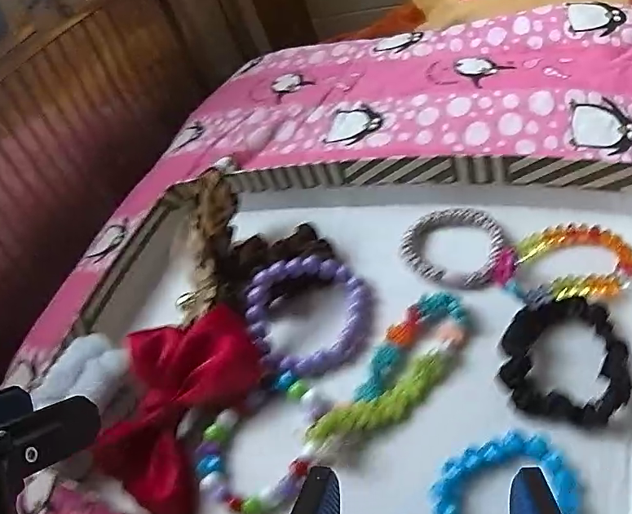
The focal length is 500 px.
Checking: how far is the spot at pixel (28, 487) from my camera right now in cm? 26.7
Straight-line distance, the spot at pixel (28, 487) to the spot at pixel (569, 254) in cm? 35.6
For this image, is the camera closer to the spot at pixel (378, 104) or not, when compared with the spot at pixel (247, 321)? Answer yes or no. No.
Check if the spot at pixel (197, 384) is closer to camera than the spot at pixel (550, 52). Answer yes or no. Yes.
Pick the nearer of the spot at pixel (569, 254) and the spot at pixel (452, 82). spot at pixel (569, 254)
